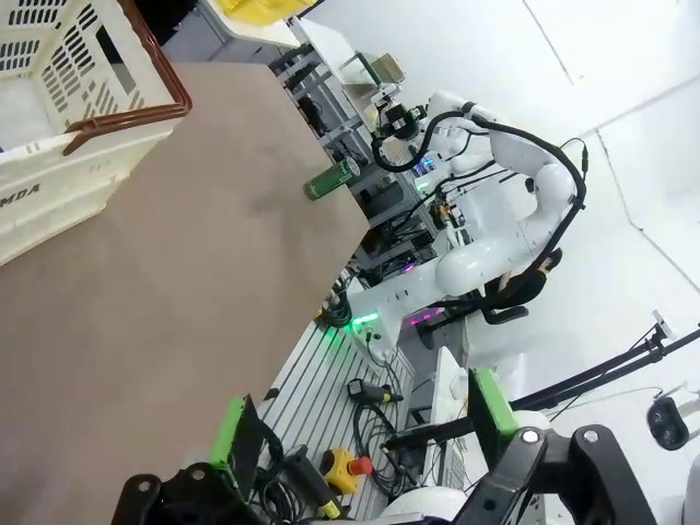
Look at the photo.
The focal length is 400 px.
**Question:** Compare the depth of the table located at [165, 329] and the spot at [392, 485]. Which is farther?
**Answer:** The spot at [392, 485], I'd say.

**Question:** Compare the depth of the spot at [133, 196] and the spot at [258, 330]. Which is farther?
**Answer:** The spot at [258, 330], I'd say.

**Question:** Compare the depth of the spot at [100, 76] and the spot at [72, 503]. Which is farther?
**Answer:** The spot at [100, 76], I'd say.

